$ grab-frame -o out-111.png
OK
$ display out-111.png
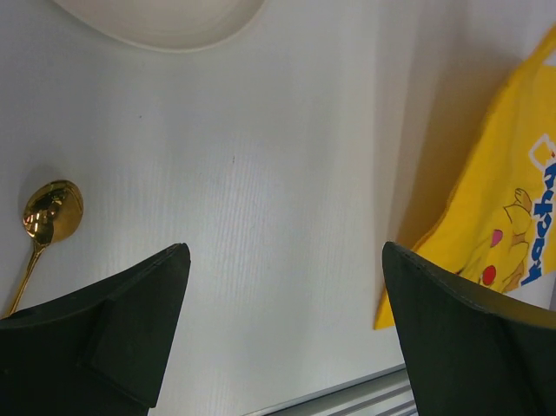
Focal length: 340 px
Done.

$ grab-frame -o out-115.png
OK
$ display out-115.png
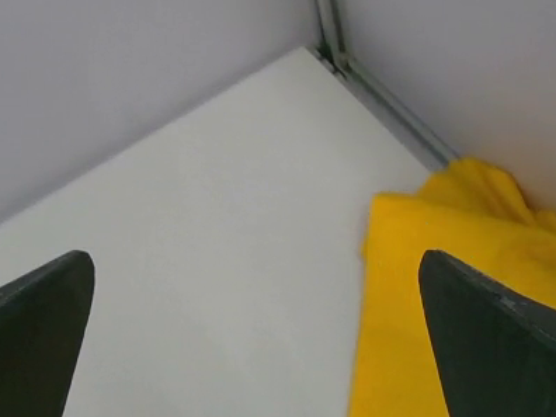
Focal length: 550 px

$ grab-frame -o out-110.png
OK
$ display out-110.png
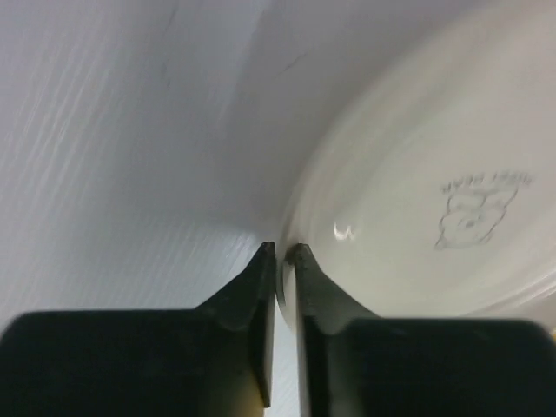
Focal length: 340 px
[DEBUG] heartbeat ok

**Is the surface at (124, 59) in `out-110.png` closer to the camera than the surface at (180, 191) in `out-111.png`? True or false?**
true

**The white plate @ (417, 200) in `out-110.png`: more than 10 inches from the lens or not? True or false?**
false

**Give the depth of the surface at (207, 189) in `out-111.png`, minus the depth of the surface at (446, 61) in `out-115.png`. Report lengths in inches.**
-6.3 inches

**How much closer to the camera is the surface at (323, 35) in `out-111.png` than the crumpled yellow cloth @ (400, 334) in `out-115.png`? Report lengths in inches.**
4.3 inches

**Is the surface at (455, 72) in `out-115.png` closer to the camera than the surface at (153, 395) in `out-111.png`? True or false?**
false

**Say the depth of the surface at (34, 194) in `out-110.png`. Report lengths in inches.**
5.0 inches

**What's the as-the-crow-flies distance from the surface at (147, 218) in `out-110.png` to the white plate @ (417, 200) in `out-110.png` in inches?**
4.6 inches

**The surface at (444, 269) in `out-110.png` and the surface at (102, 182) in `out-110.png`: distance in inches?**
6.5 inches

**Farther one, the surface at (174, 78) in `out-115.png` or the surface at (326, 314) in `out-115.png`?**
the surface at (174, 78) in `out-115.png`

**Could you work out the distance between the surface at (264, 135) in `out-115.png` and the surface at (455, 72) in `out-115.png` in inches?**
8.7 inches

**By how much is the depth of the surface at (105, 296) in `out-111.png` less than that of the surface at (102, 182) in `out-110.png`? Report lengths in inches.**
1.7 inches

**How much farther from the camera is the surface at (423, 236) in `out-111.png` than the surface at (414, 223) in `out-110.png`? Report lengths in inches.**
12.1 inches

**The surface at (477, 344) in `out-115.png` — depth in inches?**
4.4 inches

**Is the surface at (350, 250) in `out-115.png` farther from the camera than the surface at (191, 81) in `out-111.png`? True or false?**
true

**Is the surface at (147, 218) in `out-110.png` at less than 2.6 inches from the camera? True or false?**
false

